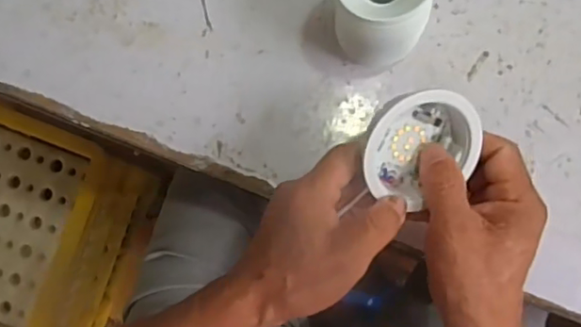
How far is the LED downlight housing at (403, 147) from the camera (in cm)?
35.1
